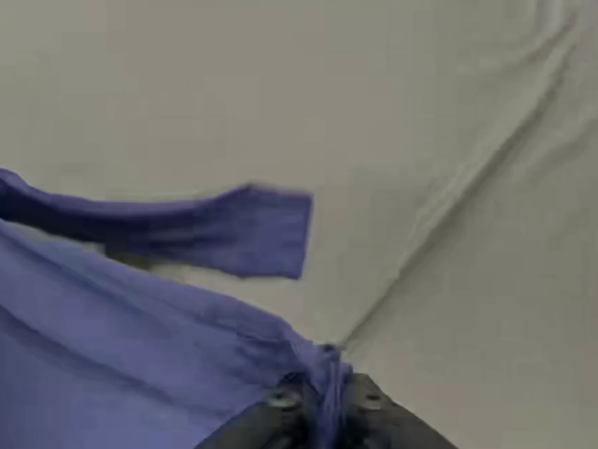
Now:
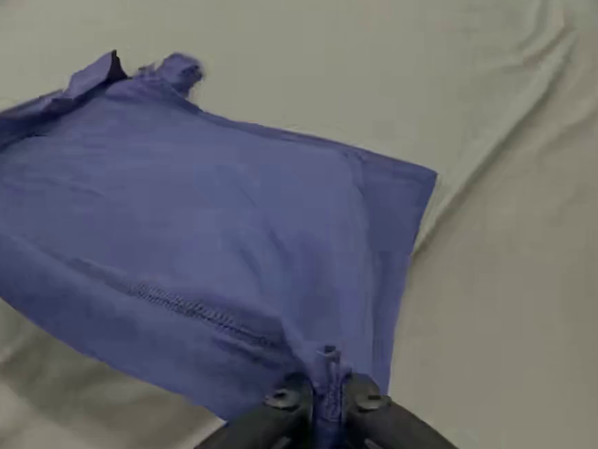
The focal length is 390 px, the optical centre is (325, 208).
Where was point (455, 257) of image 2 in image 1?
[439, 294]
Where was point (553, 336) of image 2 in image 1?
[543, 384]
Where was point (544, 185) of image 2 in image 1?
[542, 208]
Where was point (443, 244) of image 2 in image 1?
[427, 279]
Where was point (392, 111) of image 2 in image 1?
[376, 118]
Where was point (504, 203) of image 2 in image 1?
[497, 230]
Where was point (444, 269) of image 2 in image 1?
[426, 309]
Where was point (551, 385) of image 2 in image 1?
[537, 438]
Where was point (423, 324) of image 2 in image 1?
[400, 373]
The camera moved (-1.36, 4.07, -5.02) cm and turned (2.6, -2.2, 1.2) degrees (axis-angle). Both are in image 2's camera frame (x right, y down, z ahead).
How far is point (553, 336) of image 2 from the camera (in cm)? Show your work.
In image 1: (543, 384)
Lens distortion: too large to triangulate
Depth by eye ~ 32.5 cm
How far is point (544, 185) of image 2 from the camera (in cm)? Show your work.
In image 1: (542, 208)
Lens distortion: too large to triangulate
Depth by eye ~ 43.1 cm
